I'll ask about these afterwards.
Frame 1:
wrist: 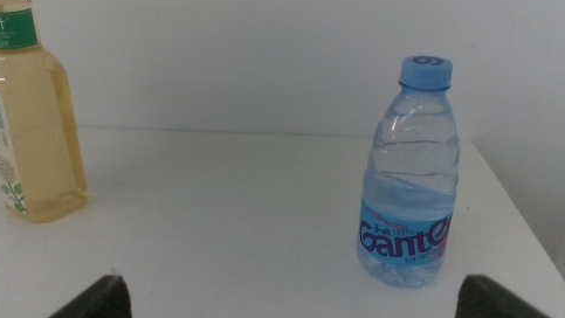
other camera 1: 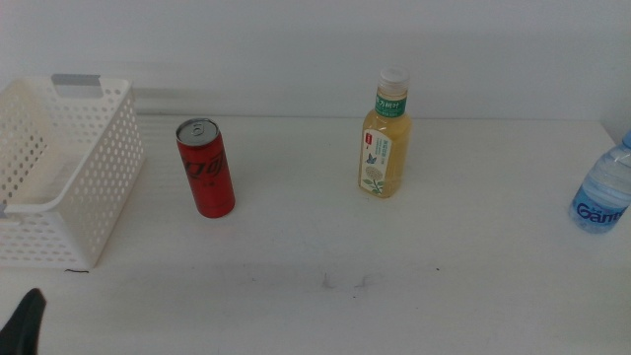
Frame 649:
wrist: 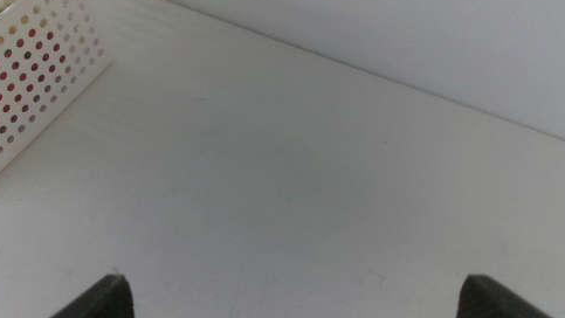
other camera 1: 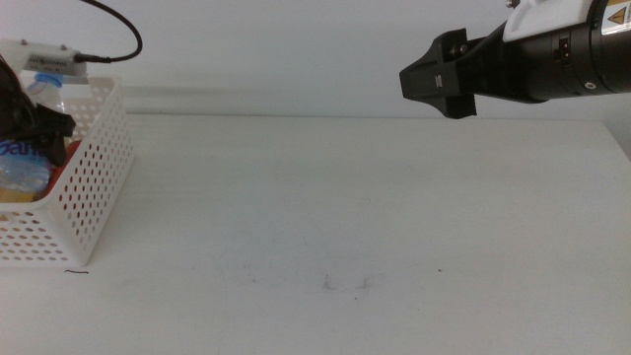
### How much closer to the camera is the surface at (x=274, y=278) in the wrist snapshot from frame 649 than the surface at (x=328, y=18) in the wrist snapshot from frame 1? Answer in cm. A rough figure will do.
13 cm.

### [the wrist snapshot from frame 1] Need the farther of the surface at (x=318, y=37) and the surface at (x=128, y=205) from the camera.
The surface at (x=318, y=37).

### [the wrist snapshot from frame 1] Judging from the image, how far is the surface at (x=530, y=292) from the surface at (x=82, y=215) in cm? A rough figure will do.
37 cm.

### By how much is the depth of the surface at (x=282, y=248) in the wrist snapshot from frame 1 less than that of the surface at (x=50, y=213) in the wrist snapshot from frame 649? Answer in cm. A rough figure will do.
7 cm.

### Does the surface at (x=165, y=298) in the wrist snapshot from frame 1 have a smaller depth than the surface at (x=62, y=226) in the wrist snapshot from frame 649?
Yes.

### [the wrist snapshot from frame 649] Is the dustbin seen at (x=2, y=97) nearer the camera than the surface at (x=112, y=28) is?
Yes.

